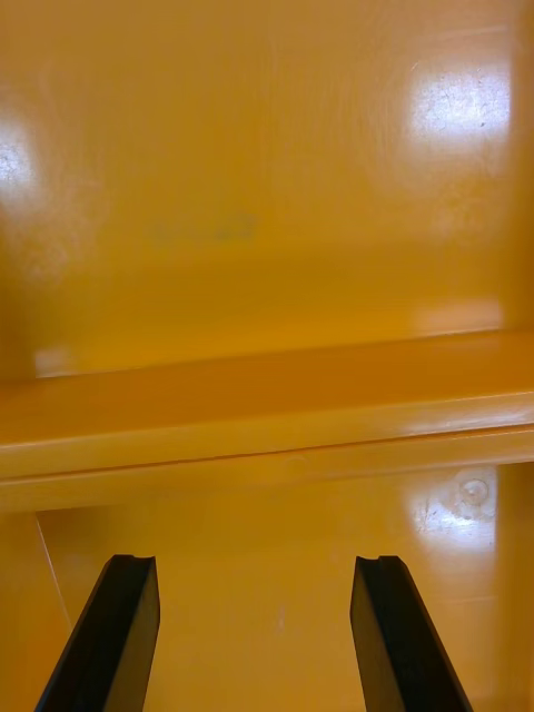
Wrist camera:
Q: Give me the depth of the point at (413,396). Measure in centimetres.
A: Around 17.3 cm
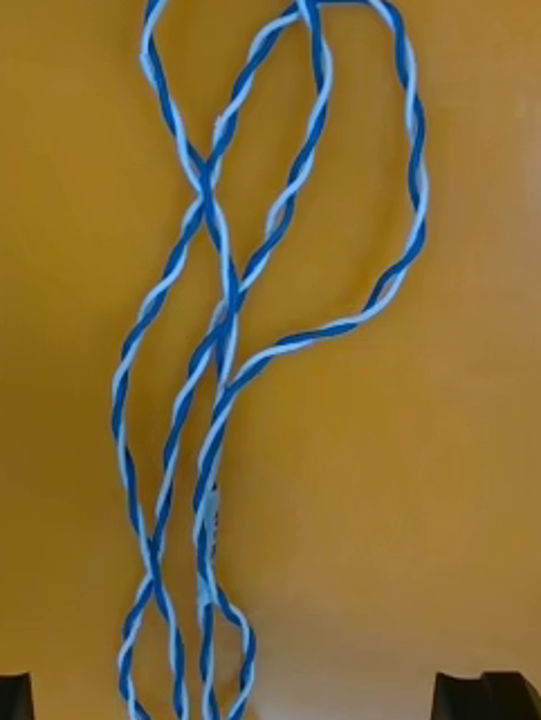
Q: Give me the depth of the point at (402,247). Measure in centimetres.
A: Around 13.3 cm
